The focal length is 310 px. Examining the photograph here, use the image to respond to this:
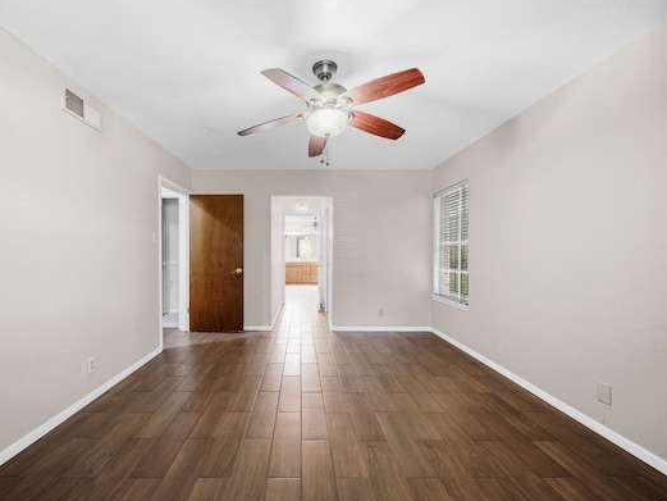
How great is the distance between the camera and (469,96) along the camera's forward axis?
253 cm

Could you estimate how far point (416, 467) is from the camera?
175cm

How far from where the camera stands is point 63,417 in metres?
1.97

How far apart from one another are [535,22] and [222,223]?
3.87 m

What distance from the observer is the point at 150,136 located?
309cm

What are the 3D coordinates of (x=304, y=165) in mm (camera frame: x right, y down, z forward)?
(-444, -1201, 4337)

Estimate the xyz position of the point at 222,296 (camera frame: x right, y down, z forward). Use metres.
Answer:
(-1.65, 0.67, 4.39)

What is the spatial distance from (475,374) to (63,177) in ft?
12.5

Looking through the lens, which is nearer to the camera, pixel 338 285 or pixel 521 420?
pixel 521 420

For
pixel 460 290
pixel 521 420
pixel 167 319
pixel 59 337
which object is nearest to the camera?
pixel 59 337

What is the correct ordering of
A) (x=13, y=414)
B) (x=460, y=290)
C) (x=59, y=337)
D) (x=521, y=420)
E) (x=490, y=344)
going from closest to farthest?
1. (x=13, y=414)
2. (x=59, y=337)
3. (x=521, y=420)
4. (x=490, y=344)
5. (x=460, y=290)

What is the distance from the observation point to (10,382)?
1.59 m

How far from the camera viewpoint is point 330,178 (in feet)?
15.2

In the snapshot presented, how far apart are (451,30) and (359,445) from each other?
2.44 m

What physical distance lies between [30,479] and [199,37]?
2.53 meters

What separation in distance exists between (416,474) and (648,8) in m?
2.67

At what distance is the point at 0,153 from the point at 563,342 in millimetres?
3818

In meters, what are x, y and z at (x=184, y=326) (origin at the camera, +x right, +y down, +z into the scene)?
(-2.22, 1.11, 4.39)

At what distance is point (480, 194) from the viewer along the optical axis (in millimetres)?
3516

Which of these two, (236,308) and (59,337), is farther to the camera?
(236,308)

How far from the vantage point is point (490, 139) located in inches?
131

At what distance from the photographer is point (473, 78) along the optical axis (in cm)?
226

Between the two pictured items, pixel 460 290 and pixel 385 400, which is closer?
pixel 385 400
